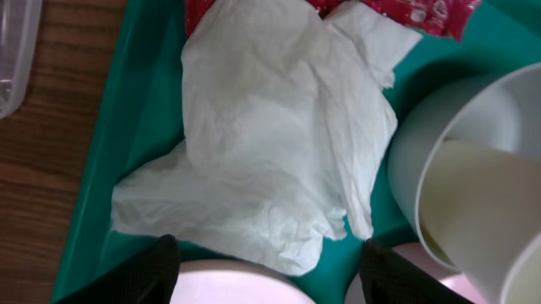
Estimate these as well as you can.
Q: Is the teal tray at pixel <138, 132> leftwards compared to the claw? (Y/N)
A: Y.
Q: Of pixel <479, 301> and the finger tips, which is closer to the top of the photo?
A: The finger tips.
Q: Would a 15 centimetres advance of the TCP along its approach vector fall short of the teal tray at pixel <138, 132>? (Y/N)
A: N.
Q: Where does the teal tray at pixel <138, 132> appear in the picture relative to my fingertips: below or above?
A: Above.
